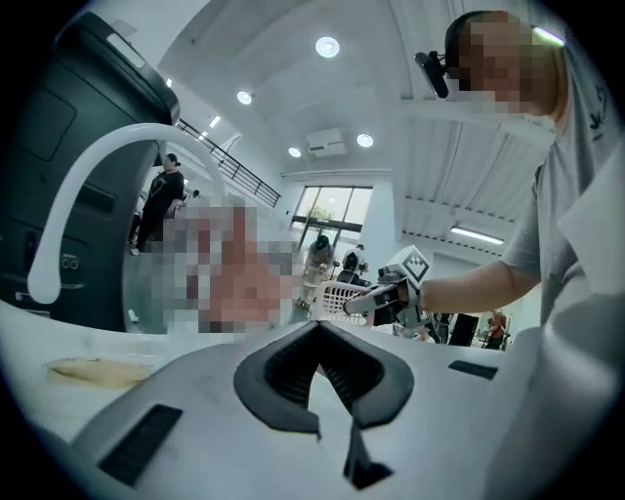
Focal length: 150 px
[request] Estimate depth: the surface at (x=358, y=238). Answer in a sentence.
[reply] The camera sees the surface at (x=358, y=238) at a depth of 4.984 m.
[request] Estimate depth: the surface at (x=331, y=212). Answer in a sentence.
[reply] The camera sees the surface at (x=331, y=212) at a depth of 6.270 m.
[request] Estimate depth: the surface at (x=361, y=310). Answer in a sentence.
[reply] The camera sees the surface at (x=361, y=310) at a depth of 0.255 m.
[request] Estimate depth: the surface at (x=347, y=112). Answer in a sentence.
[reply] The camera sees the surface at (x=347, y=112) at a depth of 3.673 m.
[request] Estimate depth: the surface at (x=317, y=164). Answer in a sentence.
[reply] The camera sees the surface at (x=317, y=164) at a depth of 6.325 m.
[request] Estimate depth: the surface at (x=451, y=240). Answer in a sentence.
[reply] The camera sees the surface at (x=451, y=240) at a depth of 3.371 m.
